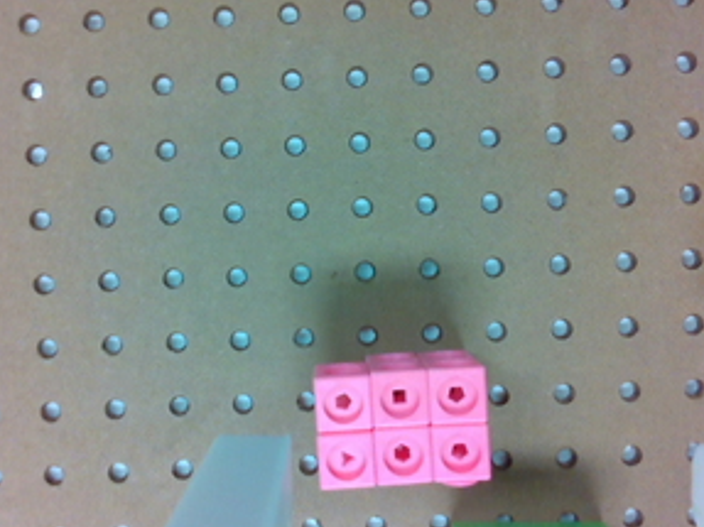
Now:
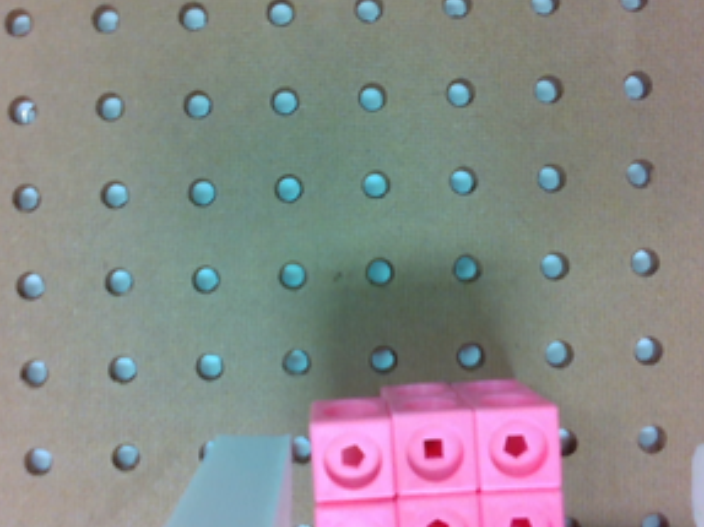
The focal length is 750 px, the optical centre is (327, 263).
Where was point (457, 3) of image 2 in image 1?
[423, 72]
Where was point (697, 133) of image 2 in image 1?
[600, 169]
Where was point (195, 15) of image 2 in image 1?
[228, 81]
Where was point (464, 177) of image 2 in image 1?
[428, 201]
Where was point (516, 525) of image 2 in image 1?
[456, 448]
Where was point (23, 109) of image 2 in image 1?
[101, 151]
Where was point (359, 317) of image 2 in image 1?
[349, 304]
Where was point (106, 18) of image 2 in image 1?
[162, 83]
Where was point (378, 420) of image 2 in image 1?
[361, 376]
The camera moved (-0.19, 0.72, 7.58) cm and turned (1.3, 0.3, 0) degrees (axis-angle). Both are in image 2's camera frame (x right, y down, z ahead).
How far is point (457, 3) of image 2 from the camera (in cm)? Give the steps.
In image 1: (423, 72)
Lens distortion: small
Without the rotation = (423, 72) rotated by (-1.3, -0.3, 0) degrees = (418, 90)
Parallax in y = 90 - 3 = 87 px
Pixels from centre = 90 - 263 = -173 px
Depth = (focal length * move down - pixels from centre * move ahead) / parallax = (750 * 0.72 - (-173) * 7.58) / 87 = (540 - (-1311.34)) / 87 = 1851.34 / 87 = 21.3 cm
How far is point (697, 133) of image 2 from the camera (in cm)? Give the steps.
In image 1: (600, 169)
Lens distortion: small
Without the rotation = (600, 169) rotated by (-1.3, -0.3, 0) degrees = (595, 186)
Parallax in x = 595 - 697 = -102 px
Pixels from centre = 595 - 327 = 268 px
Depth = (focal length * move right - pixels from centre * move ahead) / parallax = (750 * (-0.19) - 268 * 7.58) / (-102) = (-142.5 - 2031.44) / (-102) = -2173.94 / (-102) = 21.3 cm
